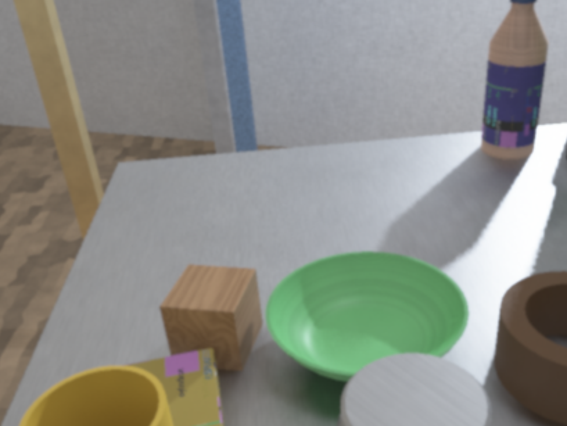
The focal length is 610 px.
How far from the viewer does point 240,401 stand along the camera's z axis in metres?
0.427

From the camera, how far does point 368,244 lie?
0.594m

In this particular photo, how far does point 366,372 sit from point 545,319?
0.227 meters

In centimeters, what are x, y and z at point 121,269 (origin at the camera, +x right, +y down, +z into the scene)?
(-15.2, 5.4, 59.3)

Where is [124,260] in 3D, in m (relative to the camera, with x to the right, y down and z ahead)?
(-0.153, 0.046, 0.608)

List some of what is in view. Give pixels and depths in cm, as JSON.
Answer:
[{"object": "cube", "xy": [214, 314], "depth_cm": 43.3}, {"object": "bottle", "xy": [515, 79], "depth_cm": 69.7}]

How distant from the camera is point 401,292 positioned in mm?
499

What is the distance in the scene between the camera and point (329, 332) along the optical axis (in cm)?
47.7

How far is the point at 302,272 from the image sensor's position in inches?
19.77

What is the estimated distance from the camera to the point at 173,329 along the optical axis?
1.475 feet

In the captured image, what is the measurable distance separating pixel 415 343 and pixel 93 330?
261 millimetres

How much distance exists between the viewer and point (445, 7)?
252.1cm

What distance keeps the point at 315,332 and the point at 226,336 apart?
0.249 feet

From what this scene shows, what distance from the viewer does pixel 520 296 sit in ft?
1.392
